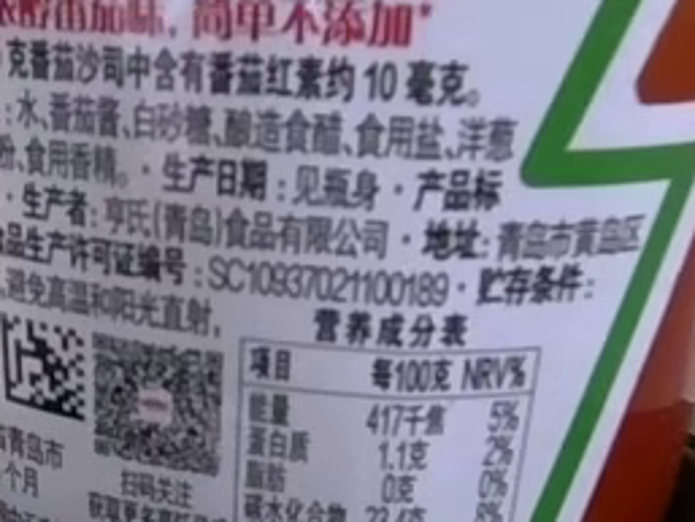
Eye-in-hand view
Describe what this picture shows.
It is a close-up of the back of a tomato ketchup bottle, with a green-edged white label carrying Chinese text, square codes and a nutrition table.

For this image, determine the depth of the white label at [255, 212]. Answer in centimeters. A rough figure will do.
6

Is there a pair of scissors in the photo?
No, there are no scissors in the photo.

the depth at the spot at pixel [417, 190]? Answer in centimeters. A rough figure will do.
6

The spot at pixel [412, 50] — depth? Answer in centimeters. A rough figure will do.
5

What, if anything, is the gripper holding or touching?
No gripper is visible in the photo, so it can't be seen holding or touching anything.

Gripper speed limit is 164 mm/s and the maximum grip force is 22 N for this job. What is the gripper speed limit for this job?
164 mm/s

